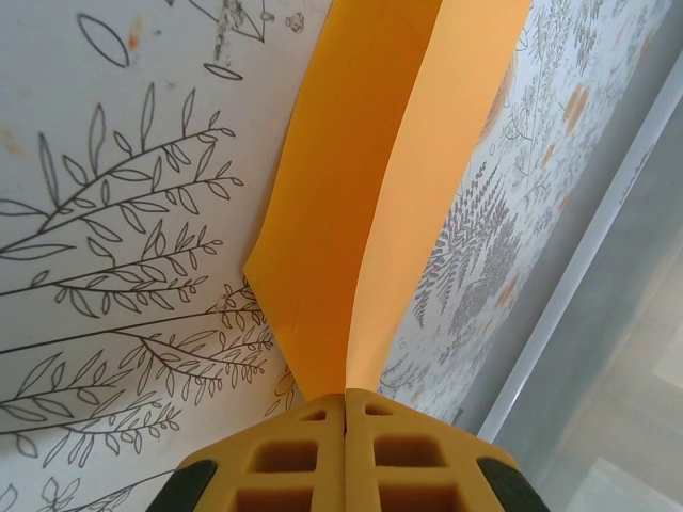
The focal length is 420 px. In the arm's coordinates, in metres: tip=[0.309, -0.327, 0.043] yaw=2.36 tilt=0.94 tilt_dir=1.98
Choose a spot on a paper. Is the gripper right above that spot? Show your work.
Paper: pixel (399, 88)
Where the gripper would land: (303, 382)
Error right in the image ≈ 0.036 m
Error up in the image ≈ 0.058 m
Image right, in the arm's axes = (cos(yaw), sin(yaw)) = (cos(2.36), sin(2.36)) = (-0.710, 0.704)
Image up, in the arm's axes = (-sin(yaw), cos(yaw)) = (-0.704, -0.710)
Move = error right · image right + error up · image up = 0.036 · (-0.710, 0.704) + 0.058 · (-0.704, -0.710) = (-0.066, -0.016) m
Target = tip + move = (0.309, -0.327) + (-0.066, -0.016) = (0.243, -0.343) m
Distance to move = √((-0.066)² + (-0.016)²) = 0.068 m
Lined up (within 0.02 m)? 0.068 ≥ 0.02, so no
